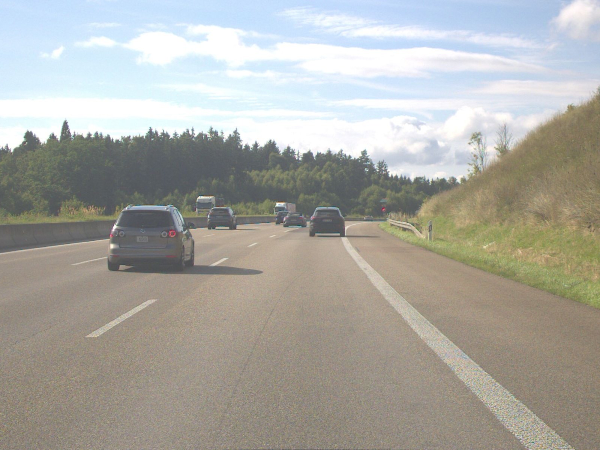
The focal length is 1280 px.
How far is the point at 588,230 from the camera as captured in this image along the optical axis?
38.0 metres

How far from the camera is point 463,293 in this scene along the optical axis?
2271cm

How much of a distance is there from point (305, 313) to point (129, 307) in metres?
2.68

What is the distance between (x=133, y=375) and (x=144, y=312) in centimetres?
687

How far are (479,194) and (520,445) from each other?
65.7 metres

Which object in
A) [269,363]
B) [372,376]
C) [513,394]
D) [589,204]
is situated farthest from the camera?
[589,204]

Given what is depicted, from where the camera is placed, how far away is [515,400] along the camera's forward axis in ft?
33.6

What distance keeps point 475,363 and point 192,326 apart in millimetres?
4868

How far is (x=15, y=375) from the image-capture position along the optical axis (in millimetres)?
11405

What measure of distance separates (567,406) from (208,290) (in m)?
13.9

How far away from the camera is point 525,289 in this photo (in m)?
23.7

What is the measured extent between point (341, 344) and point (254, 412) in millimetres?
4842

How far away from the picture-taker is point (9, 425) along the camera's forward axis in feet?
29.3

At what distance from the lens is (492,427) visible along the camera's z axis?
9.01 m

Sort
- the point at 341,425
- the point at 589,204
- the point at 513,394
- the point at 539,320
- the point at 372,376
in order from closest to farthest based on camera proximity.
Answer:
the point at 341,425, the point at 513,394, the point at 372,376, the point at 539,320, the point at 589,204

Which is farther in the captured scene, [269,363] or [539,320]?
[539,320]

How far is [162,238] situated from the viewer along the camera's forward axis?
28.1 metres

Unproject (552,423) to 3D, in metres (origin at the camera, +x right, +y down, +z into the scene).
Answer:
(1.78, 1.39, 9.07)

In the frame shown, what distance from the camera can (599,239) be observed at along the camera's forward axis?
3610 cm

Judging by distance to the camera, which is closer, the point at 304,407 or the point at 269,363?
the point at 304,407

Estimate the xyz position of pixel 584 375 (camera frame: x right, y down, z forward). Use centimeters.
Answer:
(262, 137, 1181)

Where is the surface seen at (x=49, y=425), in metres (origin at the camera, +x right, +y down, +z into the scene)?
(-1.74, 1.38, 8.94)

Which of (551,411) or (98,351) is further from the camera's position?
(98,351)
